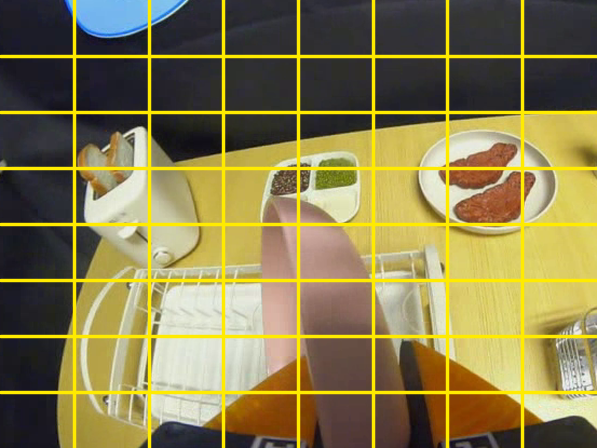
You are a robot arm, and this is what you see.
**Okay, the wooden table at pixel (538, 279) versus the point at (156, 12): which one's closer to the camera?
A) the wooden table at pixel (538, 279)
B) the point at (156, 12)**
A)

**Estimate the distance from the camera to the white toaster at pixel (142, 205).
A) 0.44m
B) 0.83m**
A)

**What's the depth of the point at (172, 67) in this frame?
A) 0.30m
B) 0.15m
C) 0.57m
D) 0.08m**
C)

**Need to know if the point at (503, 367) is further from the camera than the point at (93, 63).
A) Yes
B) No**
B)

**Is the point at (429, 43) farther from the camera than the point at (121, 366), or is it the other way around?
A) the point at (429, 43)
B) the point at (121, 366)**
A)

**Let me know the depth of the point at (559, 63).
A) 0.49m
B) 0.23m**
A)

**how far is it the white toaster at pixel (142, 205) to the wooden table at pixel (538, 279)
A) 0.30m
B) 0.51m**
B)

